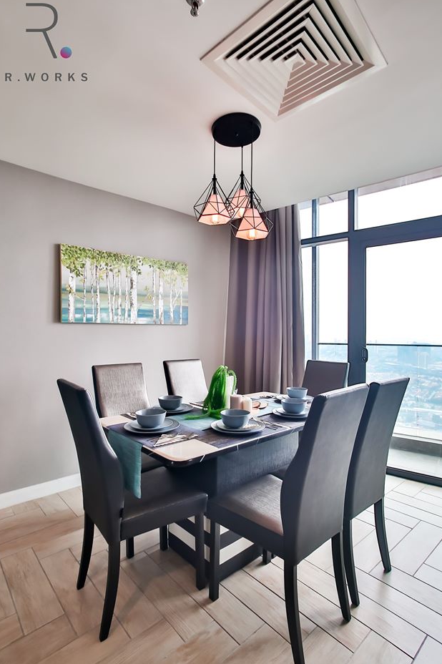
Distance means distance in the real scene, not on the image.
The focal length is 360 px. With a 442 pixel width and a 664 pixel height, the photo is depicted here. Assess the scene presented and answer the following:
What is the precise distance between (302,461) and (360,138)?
6.80 ft

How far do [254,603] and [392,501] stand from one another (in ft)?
5.08

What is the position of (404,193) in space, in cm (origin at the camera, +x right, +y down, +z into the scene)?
(163, -123, 322)

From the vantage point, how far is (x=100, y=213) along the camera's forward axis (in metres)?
3.20

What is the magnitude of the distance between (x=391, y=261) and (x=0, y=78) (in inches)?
121

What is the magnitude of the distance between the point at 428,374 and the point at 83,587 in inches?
115

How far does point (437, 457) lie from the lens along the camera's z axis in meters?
3.10

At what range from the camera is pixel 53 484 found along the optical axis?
9.47 feet

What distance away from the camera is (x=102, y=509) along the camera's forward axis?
5.13ft

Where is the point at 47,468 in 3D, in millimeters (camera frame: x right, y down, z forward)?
(-1383, 1087, 2882)

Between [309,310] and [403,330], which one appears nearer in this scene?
[403,330]

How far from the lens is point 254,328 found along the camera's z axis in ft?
13.2

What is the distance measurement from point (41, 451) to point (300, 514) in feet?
7.50

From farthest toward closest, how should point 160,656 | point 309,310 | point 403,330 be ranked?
1. point 309,310
2. point 403,330
3. point 160,656

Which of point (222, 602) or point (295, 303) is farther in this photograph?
point (295, 303)

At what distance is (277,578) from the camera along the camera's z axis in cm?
188

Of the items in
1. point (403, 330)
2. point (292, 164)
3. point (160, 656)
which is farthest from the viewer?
point (403, 330)

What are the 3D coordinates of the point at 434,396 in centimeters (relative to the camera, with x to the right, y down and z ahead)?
(181, 55, 306)

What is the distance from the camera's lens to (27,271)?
9.17ft

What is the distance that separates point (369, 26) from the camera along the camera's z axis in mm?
1467

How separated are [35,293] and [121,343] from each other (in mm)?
837

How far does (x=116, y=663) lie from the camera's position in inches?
54.3

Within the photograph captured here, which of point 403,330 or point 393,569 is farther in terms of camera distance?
point 403,330
